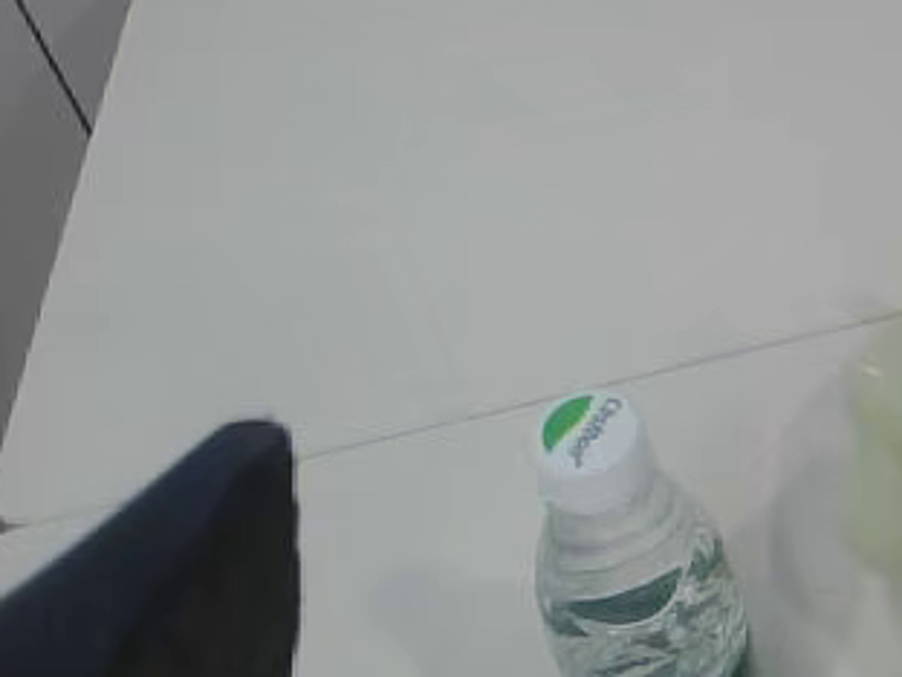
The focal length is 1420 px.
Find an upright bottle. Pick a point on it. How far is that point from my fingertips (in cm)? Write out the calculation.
Where the fingertips would meet: pixel (683, 521), depth ≈ 12.0 cm
Upright bottle: pixel (649, 620), depth ≈ 40.5 cm
Ahead = object depth − fingertip depth = 40.5 − 12.0 = 28.5 cm
Right of the fingertips ≈ -0.5 cm
Down from the fingertips ≈ 10.3 cm
Total distance = √(ahead² + right² + down²) = √(28.5² + (-0.5)² + 10.3²) = 30.3 cm
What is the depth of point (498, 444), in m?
0.630
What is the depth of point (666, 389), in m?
0.639
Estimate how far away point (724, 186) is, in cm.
74.5
